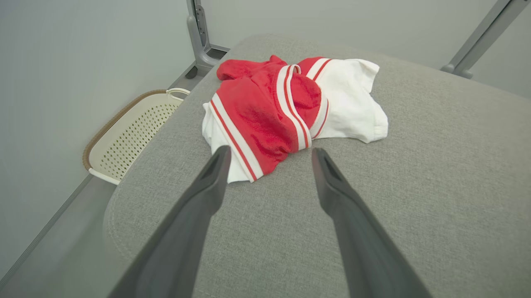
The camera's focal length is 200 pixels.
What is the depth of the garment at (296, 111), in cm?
25.3
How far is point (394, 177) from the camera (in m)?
0.236
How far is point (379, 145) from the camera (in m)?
0.261
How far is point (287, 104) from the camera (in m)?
0.235
